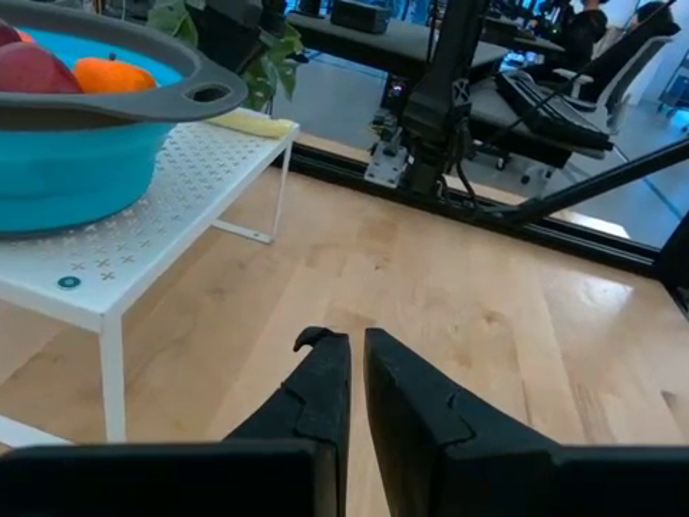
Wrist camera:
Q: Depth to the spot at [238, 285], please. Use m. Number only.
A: 0.448
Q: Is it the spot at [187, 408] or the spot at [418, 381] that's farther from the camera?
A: spot at [187, 408]
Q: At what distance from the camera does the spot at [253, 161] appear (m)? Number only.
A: 0.355
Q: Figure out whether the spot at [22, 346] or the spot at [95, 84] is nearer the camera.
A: spot at [95, 84]
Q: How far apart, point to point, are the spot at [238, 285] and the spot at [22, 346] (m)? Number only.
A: 0.187
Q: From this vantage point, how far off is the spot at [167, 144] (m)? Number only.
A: 0.344
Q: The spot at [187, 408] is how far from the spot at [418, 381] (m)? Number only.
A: 0.280
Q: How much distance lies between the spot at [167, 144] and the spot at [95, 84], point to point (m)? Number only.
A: 0.134
